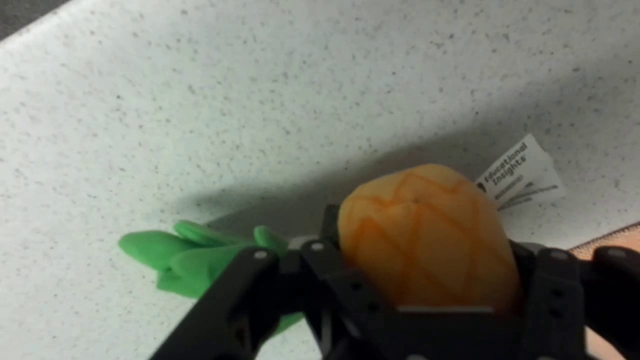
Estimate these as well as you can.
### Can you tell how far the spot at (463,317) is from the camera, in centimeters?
around 9.3 cm

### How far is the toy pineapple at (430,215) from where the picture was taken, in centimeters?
around 12.8 cm

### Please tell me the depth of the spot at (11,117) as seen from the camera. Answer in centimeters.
around 15.8 cm

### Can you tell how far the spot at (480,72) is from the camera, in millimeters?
around 155 mm

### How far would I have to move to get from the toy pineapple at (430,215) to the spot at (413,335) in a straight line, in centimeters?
around 5.8 cm

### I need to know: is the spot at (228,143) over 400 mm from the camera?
no

